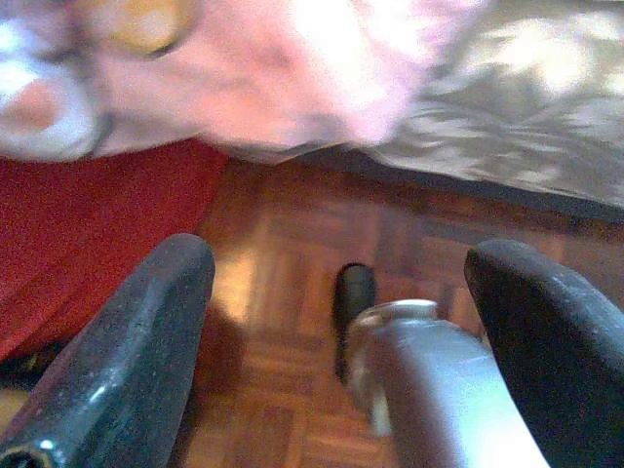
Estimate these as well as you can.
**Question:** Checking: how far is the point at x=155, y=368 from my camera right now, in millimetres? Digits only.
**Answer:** 64

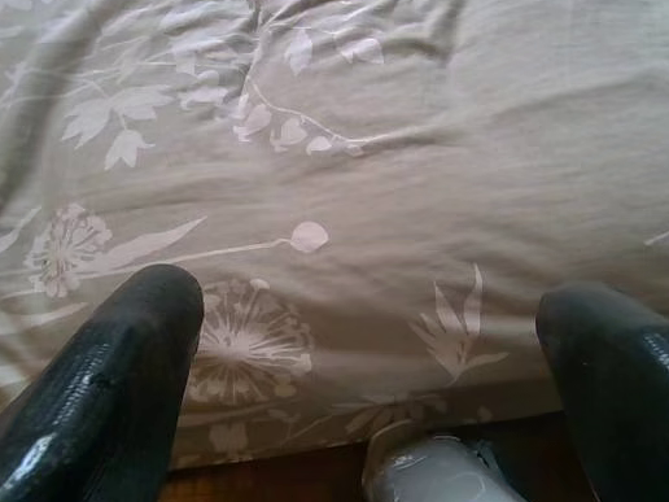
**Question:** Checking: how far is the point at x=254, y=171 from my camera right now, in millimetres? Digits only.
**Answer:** 335

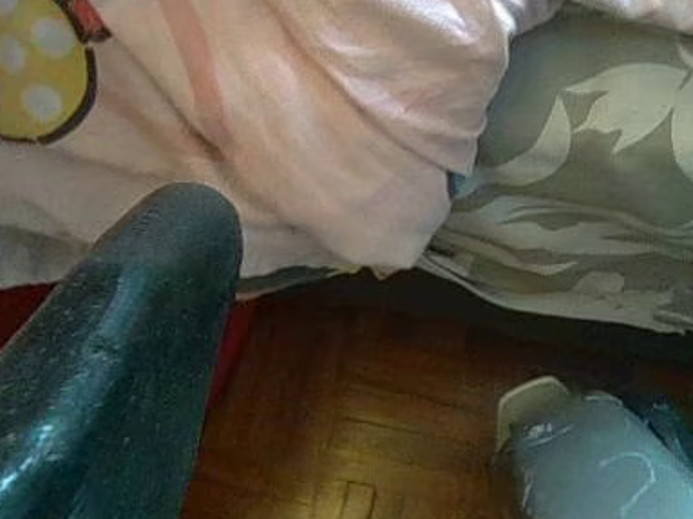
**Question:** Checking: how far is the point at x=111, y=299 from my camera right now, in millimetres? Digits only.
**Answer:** 71

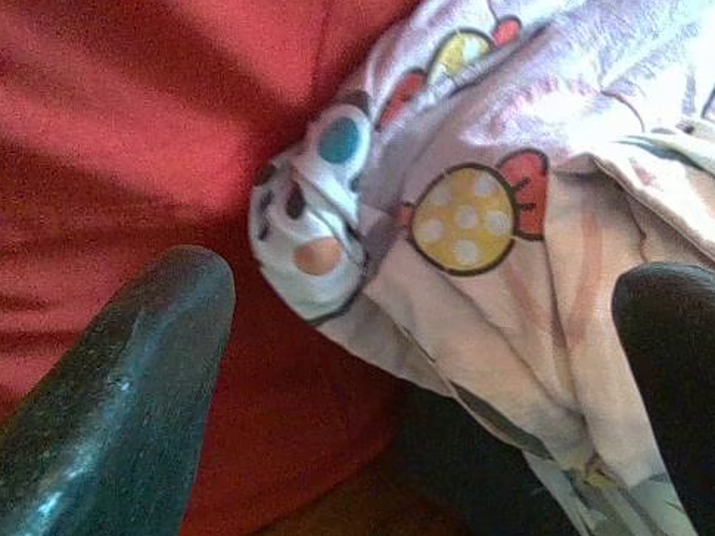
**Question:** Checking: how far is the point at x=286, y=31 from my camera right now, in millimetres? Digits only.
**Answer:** 294

